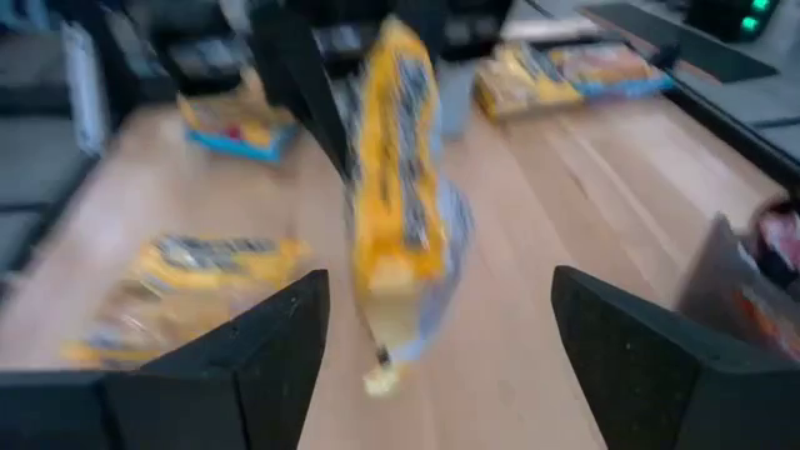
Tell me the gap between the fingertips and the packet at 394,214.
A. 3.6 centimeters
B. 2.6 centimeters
A

